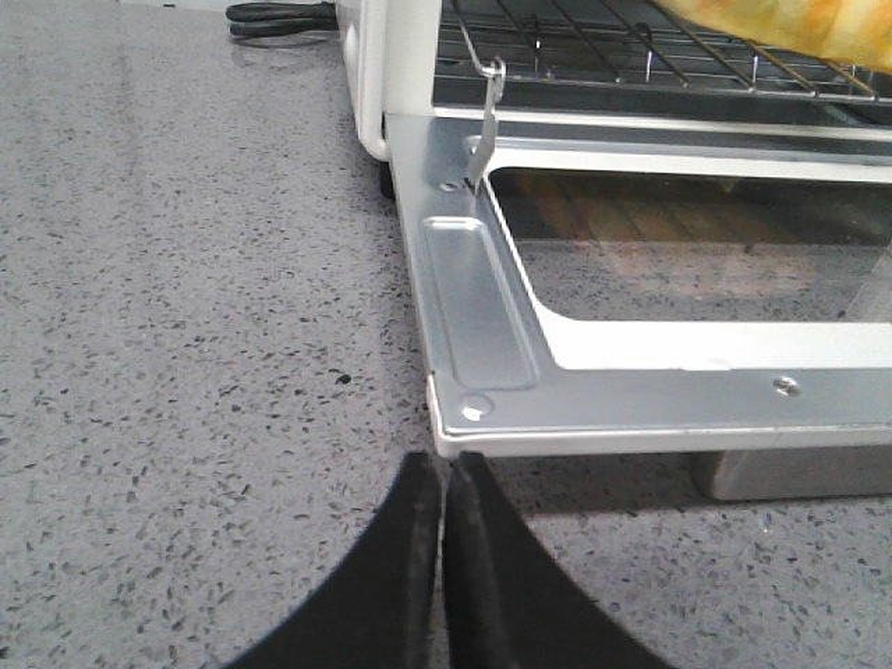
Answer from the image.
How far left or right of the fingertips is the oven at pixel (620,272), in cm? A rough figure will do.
Right by 7 cm

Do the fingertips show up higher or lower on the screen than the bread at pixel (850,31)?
Lower

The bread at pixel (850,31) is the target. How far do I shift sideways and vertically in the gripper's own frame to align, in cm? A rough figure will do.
Right by 15 cm / up by 8 cm

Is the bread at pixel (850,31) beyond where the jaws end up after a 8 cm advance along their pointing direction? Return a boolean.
True

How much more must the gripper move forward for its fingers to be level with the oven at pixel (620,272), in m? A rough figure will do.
~0.15 m

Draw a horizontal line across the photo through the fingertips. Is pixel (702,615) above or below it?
Below

